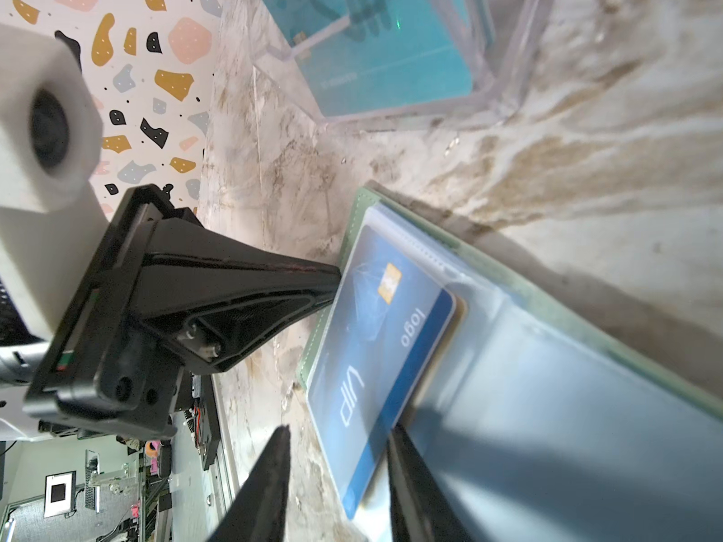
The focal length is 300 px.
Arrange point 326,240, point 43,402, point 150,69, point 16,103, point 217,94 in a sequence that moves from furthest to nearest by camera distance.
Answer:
point 150,69, point 217,94, point 326,240, point 43,402, point 16,103

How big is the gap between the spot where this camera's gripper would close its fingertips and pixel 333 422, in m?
0.03

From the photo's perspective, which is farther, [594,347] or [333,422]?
[333,422]

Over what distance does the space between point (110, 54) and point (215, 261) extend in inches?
20.19

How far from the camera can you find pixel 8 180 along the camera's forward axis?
0.06 metres

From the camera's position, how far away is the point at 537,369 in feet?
0.23

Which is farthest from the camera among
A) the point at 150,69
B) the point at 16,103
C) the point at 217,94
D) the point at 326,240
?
the point at 150,69

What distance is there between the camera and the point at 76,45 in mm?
389

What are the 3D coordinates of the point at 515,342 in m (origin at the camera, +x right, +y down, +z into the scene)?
(0.036, 0.016, 0.075)

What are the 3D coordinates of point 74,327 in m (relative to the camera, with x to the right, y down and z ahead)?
(-0.103, 0.019, 0.101)

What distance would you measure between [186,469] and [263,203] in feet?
1.65

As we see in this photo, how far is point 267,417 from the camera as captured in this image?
0.22 meters

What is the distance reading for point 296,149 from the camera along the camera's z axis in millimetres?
195

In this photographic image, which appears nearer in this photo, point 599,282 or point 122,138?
point 599,282

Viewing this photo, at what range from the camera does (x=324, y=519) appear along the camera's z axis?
0.15 meters

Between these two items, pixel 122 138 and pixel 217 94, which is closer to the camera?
pixel 217 94

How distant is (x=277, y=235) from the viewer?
0.21m

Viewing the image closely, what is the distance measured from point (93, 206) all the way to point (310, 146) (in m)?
0.11

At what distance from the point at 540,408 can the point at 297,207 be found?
0.16 metres

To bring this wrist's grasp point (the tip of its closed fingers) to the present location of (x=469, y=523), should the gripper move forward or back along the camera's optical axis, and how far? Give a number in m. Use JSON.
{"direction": "back", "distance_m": 0.017}

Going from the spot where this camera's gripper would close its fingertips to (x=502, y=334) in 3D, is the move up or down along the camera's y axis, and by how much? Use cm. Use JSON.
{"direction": "up", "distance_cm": 3.5}

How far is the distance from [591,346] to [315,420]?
108 mm

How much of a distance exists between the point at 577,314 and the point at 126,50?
609 mm

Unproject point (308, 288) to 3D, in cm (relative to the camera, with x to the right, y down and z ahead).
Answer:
(-2.3, 0.7, 12.7)

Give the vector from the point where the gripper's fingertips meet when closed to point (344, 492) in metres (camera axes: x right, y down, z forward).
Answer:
(0.002, 0.024, 0.015)

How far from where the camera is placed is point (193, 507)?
0.43 m

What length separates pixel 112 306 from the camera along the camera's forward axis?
0.10m
